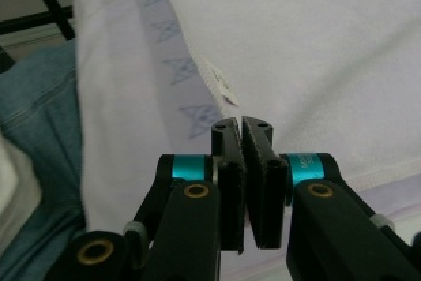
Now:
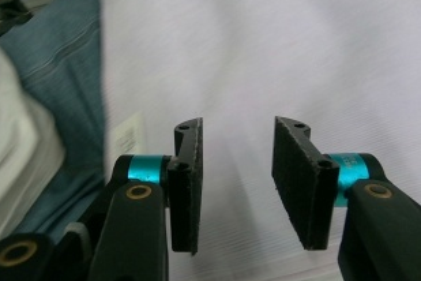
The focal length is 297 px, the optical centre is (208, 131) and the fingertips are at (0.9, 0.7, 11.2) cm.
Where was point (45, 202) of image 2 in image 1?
[23, 239]
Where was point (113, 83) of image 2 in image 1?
[90, 122]
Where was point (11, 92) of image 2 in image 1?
out of view
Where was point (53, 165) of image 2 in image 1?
[31, 204]
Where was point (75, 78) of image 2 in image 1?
[52, 122]
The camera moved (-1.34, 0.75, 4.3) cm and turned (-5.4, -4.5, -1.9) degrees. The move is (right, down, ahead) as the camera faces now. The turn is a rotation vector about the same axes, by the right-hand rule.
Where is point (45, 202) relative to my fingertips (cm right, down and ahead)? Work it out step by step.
In image 1: (23, 239)
Lens distortion: small, but there's too little parallax to triangulate reliably
Depth ≈ 25.3 cm
Right of the camera = (x − centre x) × depth ÷ focal length = (45 − 208) × 25.3 ÷ 297 = -13.9 cm
Down from the camera = (y − centre y) × depth ÷ focal length = (202 − 131) × 25.3 ÷ 297 = 6.0 cm
From the fingertips = (right, down, depth) − fingertips = (-13.9, 6.0, 25.3) − (0.9, 0.7, 11.2) = (-14.8, 5.3, 14.1) cm
Would the fingertips close on that exact spot? no
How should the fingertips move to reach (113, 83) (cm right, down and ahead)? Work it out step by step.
In image 1: (90, 122)
Lens distortion: small
Without the rotation = (90, 122) rotated by (5.4, 4.5, 1.9) degrees = (116, 91)
Shift in y = 91 − 83 = 8 px, too small to triangulate
Depth ≈ 17.1 cm
Right of the camera = (x − centre x) × depth ÷ focal length = (113 − 208) × 17.1 ÷ 297 = -5.5 cm
Down from the camera = (y − centre y) × depth ÷ focal length = (83 − 131) × 17.1 ÷ 297 = -2.8 cm
From the fingertips = (right, down, depth) − fingertips = (-5.5, -2.8, 17.1) − (0.9, 0.7, 11.2) = (-6.4, -3.5, 5.9) cm
Would the fingertips close on that exact spot? no
